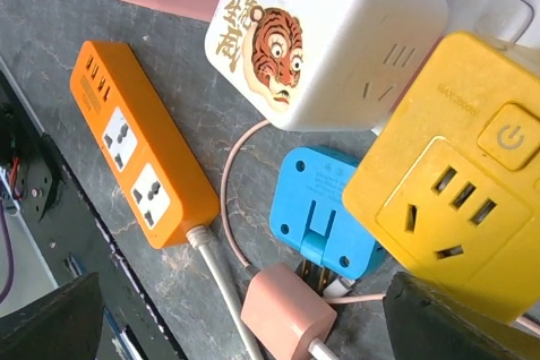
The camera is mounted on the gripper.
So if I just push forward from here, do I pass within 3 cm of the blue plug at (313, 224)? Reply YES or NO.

NO

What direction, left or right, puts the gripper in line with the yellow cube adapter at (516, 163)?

right

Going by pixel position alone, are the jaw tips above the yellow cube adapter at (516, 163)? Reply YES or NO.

NO

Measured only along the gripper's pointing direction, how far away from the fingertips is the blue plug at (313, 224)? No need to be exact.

8 cm

